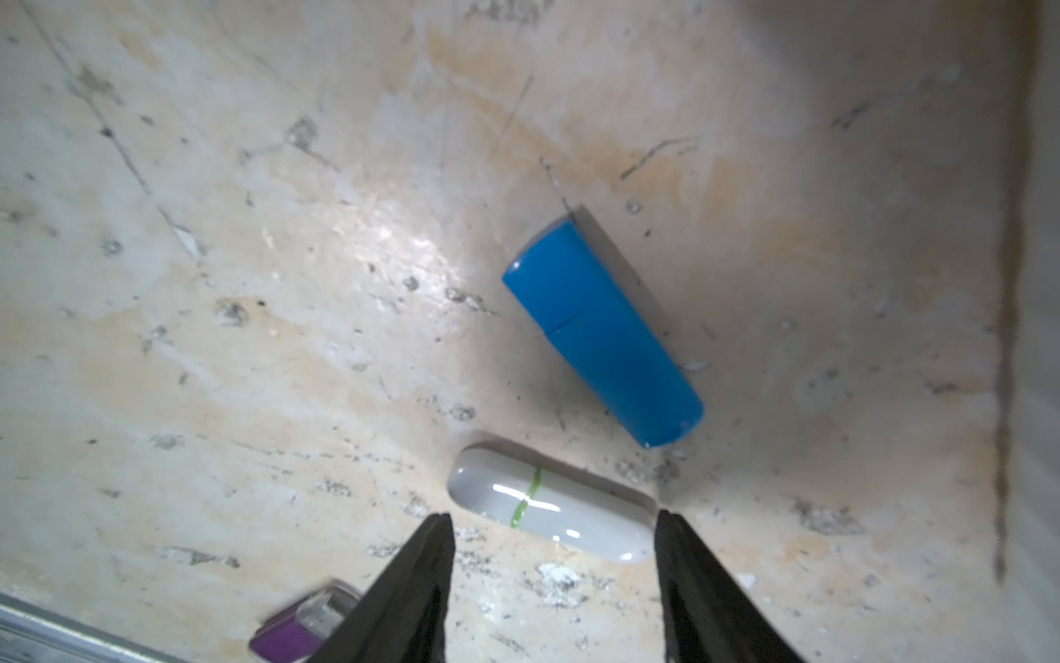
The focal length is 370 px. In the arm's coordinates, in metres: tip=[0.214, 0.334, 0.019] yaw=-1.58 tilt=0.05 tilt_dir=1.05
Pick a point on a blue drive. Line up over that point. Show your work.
Blue drive: at (557, 279)
Spot straight below the gripper: (539, 521)
Gap right in the image ≈ 0.002 m
Gap up in the image ≈ 0.065 m
Image right, in the arm's axes = (cos(yaw), sin(yaw)) = (cos(-1.58), sin(-1.58)) = (-0.009, -1.000)
Image up, in the arm's axes = (-sin(yaw), cos(yaw)) = (1.000, -0.009)
Move = gap right * image right + gap up * image up = 0.002 * (-0.009, -1.000) + 0.065 * (1.000, -0.009) = (0.065, -0.003) m
Goal = tip + move = (0.214, 0.334) + (0.065, -0.003) = (0.279, 0.331) m
Length of the move = sqrt(0.065^2 + (-0.003)^2) = 0.065 m
Already lined up (within 0.02 m)? 0.065 >= 0.02, so no
